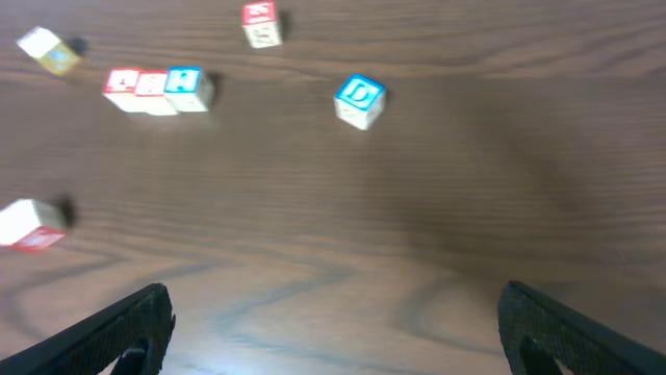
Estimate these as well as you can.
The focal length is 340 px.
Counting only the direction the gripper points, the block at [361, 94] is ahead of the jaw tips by 9 in.
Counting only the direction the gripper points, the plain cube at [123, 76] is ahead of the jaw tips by 10 in.
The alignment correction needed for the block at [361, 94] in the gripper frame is 1 in right and 1 in up.
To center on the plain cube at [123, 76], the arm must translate left.
